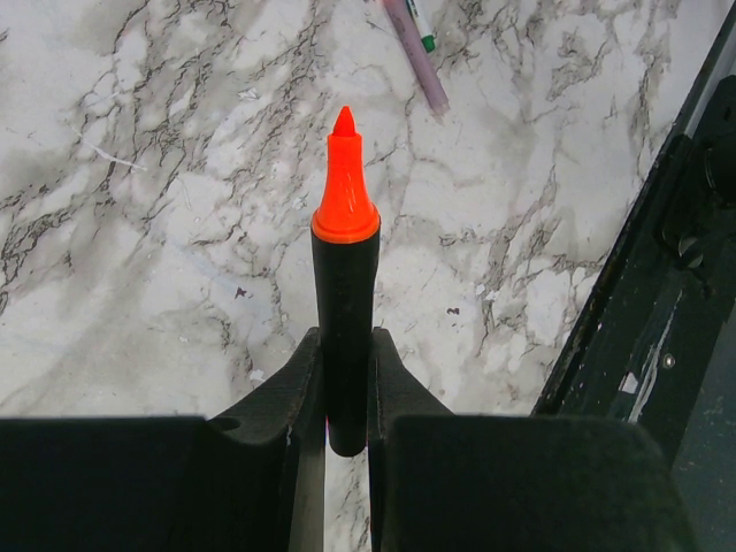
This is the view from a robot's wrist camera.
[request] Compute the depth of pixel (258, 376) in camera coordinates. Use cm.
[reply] Around 25.1 centimetres
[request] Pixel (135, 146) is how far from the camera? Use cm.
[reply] Around 23.6 centimetres
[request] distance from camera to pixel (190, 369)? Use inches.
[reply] Around 9.4 inches
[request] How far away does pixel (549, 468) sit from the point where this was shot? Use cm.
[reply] Around 3.7 centimetres
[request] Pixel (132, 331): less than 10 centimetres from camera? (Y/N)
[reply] N
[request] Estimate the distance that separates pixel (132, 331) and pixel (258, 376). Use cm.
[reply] Around 6.9 centimetres
